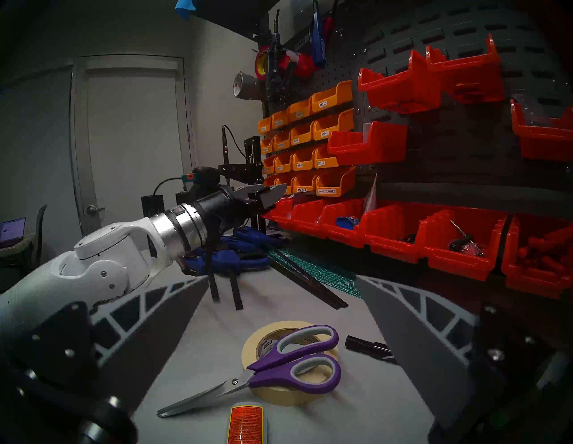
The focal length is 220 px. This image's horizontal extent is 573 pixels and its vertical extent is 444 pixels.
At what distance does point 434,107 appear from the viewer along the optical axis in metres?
0.374

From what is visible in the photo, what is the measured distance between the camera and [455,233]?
0.340 m

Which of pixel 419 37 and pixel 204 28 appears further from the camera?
pixel 204 28

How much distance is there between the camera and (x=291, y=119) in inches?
25.84

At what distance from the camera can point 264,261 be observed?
0.540 meters

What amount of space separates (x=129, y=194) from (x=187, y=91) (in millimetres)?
1194

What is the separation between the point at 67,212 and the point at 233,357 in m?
2.270

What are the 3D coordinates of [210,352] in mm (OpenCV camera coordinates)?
(-98, 181, 279)

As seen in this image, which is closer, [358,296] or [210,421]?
[210,421]

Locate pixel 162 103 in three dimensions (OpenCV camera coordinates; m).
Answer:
(-1.177, -1.137, 1.956)

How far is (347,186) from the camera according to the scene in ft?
1.836

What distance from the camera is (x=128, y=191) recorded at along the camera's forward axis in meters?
1.889

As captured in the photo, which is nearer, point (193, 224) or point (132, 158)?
point (193, 224)

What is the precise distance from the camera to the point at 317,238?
0.767 meters

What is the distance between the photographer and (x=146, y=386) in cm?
6.1

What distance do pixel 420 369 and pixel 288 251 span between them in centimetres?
60.0

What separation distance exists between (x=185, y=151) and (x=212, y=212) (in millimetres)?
2135

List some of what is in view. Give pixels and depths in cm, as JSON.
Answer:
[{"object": "scissors", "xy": [305, 359], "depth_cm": 20.6}]
